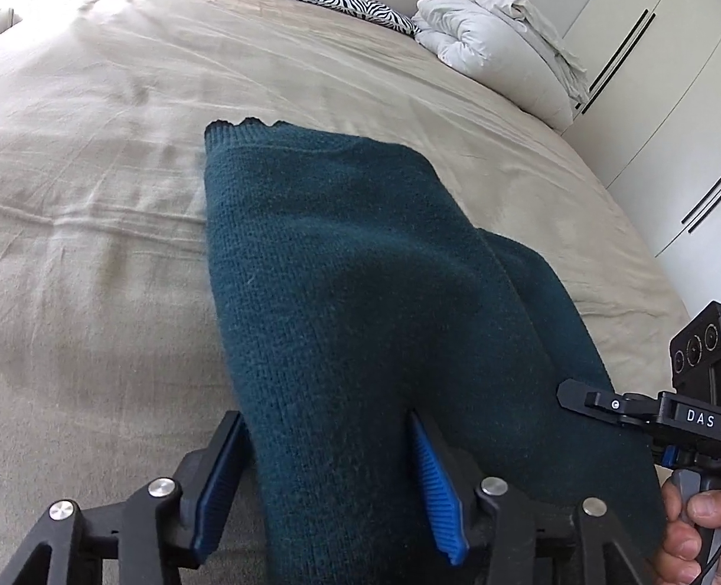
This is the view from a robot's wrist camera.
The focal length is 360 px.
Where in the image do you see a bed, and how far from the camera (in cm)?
26,209, 11.4 cm
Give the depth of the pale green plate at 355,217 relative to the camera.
This photo doesn't show any pale green plate.
